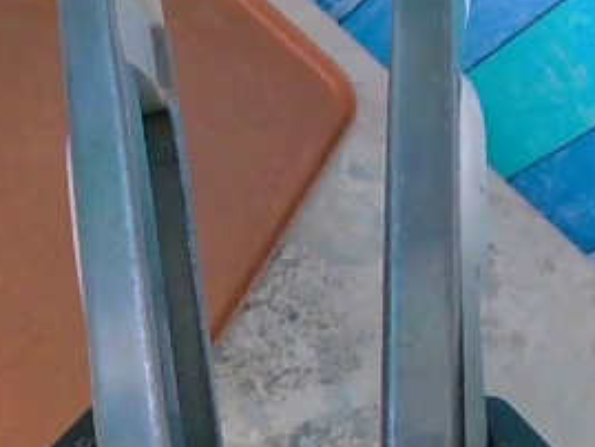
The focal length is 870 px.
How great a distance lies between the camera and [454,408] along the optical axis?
78 millimetres

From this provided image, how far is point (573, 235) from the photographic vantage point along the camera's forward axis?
28.76 inches

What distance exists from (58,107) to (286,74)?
0.568 feet

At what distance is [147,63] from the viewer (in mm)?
94

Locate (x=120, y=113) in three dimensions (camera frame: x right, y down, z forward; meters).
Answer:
(-0.018, -0.011, 0.086)

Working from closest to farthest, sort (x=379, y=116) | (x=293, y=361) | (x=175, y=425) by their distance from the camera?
(x=175, y=425) → (x=293, y=361) → (x=379, y=116)

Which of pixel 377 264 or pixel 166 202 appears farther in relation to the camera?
pixel 377 264

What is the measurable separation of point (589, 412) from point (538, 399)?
5.0cm

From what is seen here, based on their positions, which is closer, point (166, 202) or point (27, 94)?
point (166, 202)

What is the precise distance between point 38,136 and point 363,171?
0.770 ft

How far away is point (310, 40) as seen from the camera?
2.038ft

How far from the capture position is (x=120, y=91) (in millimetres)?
87

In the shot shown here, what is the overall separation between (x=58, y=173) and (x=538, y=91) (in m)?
0.362

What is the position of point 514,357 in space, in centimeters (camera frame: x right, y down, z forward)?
(15.5, 9.5, 63.2)

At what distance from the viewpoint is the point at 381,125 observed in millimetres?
647

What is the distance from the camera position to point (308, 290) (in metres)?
0.557

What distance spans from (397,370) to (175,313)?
26 mm

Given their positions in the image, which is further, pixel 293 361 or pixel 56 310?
pixel 293 361

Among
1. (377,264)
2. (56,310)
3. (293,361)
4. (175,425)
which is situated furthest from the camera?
(377,264)

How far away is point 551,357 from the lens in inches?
25.69

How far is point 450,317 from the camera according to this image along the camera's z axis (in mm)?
80

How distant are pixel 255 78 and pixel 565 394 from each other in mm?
321

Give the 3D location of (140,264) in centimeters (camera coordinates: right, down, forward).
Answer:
(-1.5, 0.4, 8.3)
